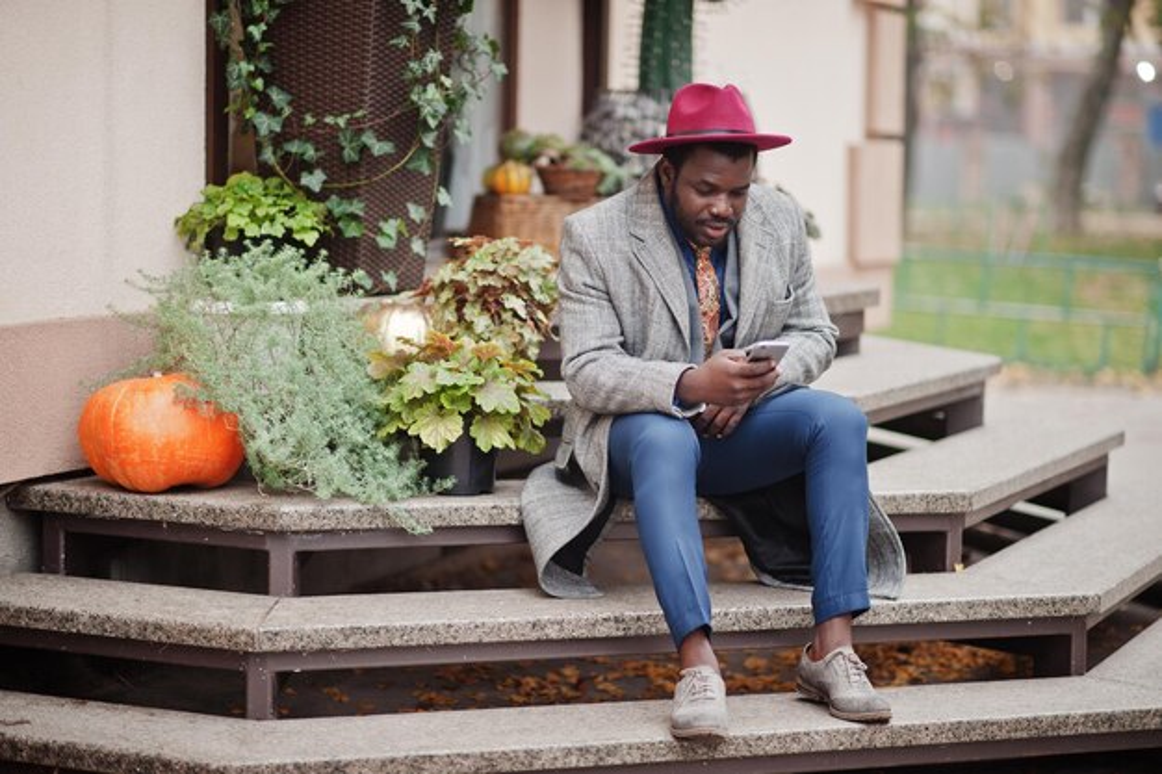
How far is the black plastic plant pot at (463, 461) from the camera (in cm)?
504.3
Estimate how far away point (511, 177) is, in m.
7.086
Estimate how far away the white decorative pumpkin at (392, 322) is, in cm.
545.3
